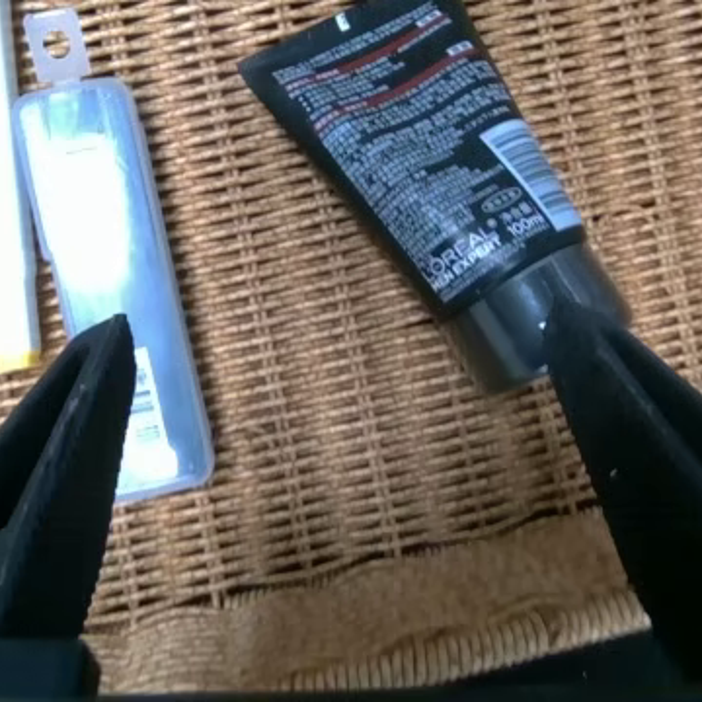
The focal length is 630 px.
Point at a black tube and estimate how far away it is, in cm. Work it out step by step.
Position in the image: (447, 166)
Opposite edges: (372, 229), (536, 137)
Apparent span = sqrt((536 - 372)**2 + (229 - 137)**2) = 188 px
Physical span ~ 5.1 cm
Distance = focal length * physical span / apparent span = 630 * 5.1 / 188 = 17.1 cm
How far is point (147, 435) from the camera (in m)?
0.193
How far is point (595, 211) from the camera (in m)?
0.213
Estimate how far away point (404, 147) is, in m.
0.176
